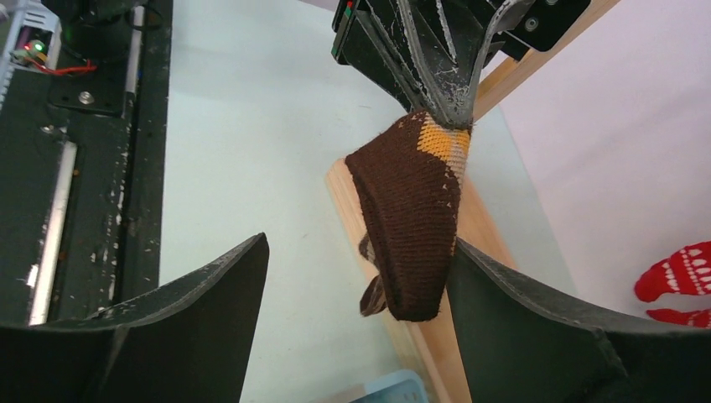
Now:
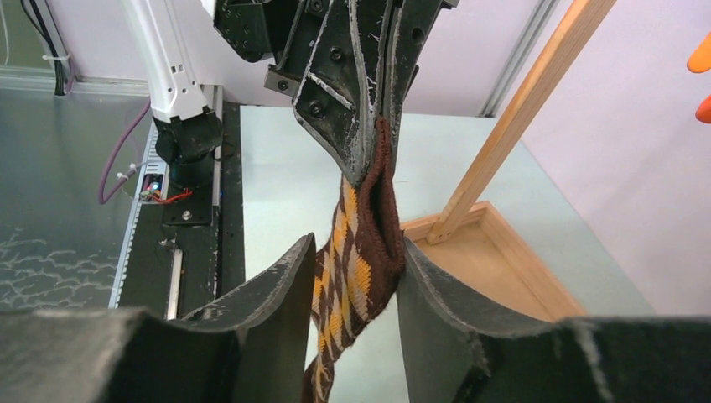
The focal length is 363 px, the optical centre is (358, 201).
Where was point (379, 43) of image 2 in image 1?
moved
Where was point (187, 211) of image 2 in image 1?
[87, 93]
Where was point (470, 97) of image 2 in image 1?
hidden
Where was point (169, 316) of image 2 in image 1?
[52, 227]
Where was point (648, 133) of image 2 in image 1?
[622, 110]
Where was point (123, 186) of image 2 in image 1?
out of view
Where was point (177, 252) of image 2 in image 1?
[68, 145]
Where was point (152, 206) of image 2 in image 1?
[31, 74]
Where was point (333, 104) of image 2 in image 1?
moved
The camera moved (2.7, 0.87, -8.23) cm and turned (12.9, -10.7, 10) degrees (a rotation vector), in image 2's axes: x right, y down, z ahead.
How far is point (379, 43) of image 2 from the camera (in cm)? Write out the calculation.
In image 1: it moved, so can't triangulate
Estimated depth: about 15.8 cm
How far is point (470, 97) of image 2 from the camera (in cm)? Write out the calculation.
In image 1: hidden, so can't triangulate
Estimated depth: about 101.1 cm
